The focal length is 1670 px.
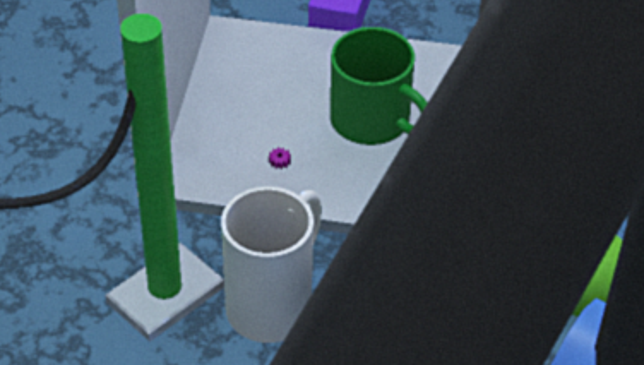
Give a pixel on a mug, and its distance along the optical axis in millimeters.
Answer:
[372, 101], 1471 millimeters

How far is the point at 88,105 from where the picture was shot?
5.128ft

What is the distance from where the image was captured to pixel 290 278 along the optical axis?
1326 mm

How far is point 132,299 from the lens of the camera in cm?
139.1

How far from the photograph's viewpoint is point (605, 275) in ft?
4.447

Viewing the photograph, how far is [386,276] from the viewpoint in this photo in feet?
1.835

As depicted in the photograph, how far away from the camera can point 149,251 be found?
1.347 meters

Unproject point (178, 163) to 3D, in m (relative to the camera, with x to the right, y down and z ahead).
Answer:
(-0.129, -0.017, 1.495)

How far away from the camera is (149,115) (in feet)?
4.026

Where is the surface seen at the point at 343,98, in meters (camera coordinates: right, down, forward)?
(0.019, -0.074, 1.482)

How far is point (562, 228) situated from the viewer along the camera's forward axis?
570mm
